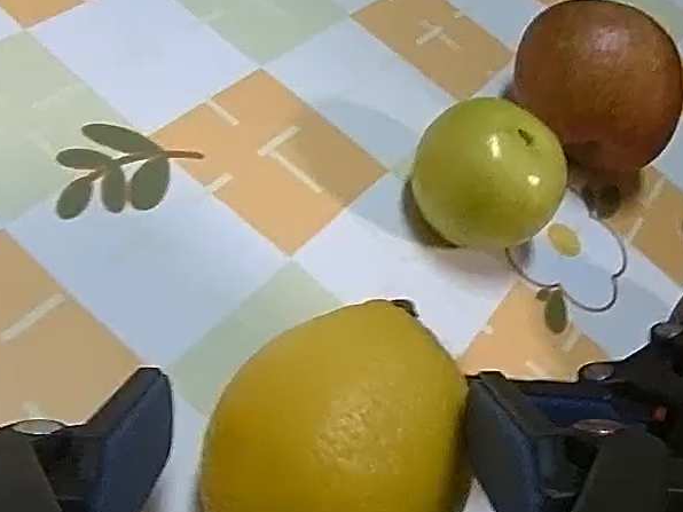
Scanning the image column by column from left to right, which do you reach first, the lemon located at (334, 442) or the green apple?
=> The lemon.
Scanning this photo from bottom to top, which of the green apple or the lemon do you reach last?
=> The green apple.
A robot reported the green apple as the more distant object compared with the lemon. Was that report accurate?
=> Yes.
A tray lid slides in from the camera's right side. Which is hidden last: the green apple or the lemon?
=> The lemon.
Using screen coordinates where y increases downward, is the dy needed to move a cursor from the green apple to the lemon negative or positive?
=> Positive.
